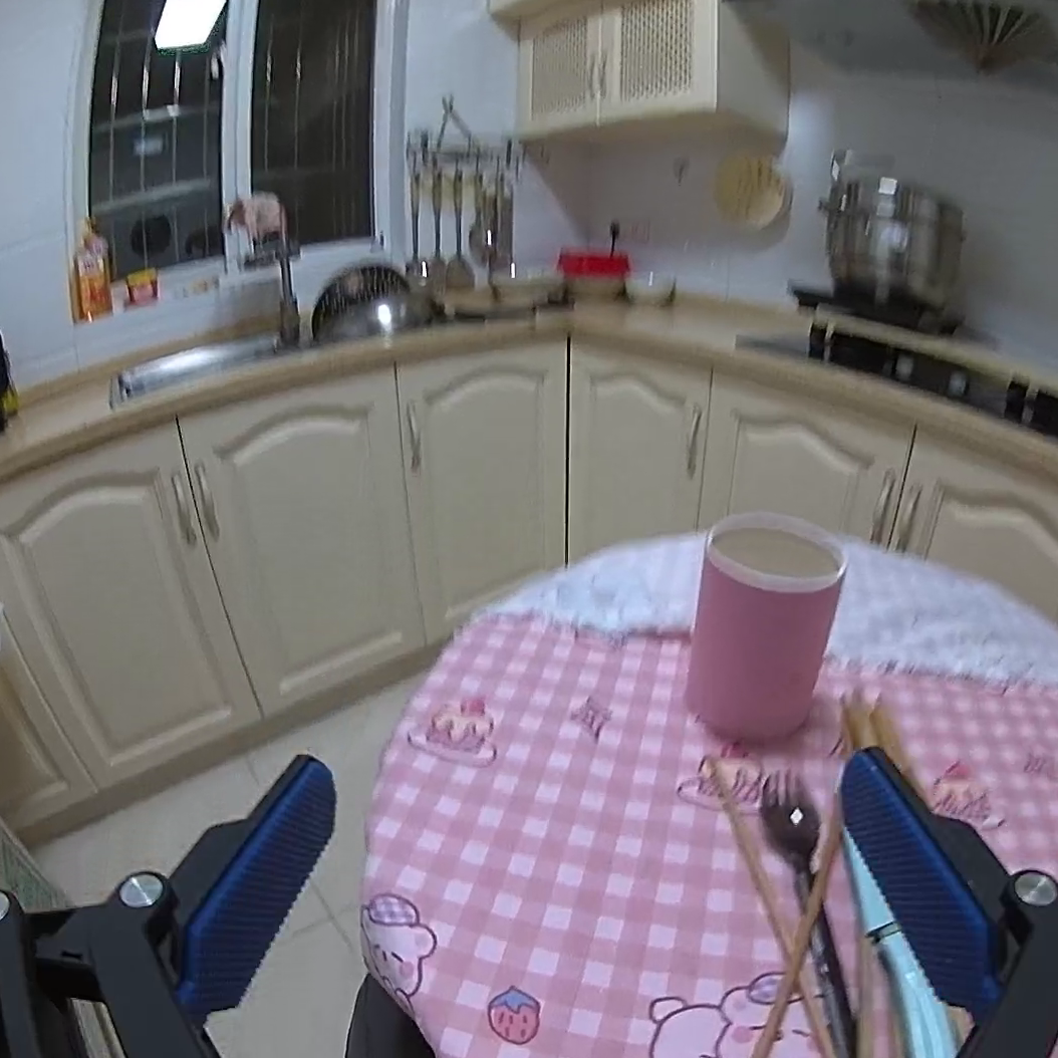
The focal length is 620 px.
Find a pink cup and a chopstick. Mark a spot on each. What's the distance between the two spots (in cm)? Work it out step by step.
Pink cup: at (789, 615), depth ≈ 29.7 cm
Chopstick: at (733, 815), depth ≈ 30.0 cm
Offset in the image plane ≈ 10.8 cm
Depth offset = 30.0 − 29.7 = 0.3 cm
Straight-line distance = √(offset in the image plane² + depth offset²) = √(10.8² + 0.3²) = 10.8 cm
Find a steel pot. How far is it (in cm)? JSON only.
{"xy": [894, 240], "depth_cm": 89.9}
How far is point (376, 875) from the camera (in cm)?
25.8
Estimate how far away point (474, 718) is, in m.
0.362
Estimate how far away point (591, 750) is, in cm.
34.3
